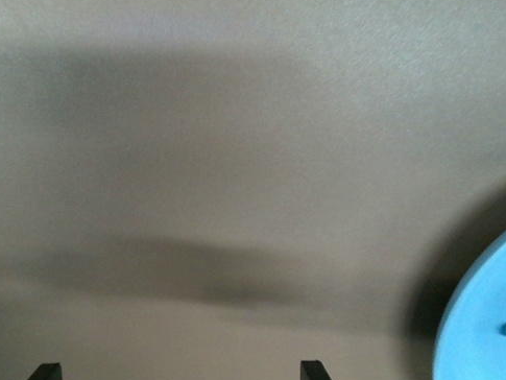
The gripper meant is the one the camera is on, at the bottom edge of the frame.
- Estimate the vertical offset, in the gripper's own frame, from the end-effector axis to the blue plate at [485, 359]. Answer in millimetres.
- The up/down offset of the blue plate at [485, 359] from the tool axis, in the tool frame, is 20 mm down.
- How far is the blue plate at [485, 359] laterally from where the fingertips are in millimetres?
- Roughly 159 mm to the right for the blue plate.
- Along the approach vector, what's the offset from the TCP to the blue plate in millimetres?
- Close to 46 mm.
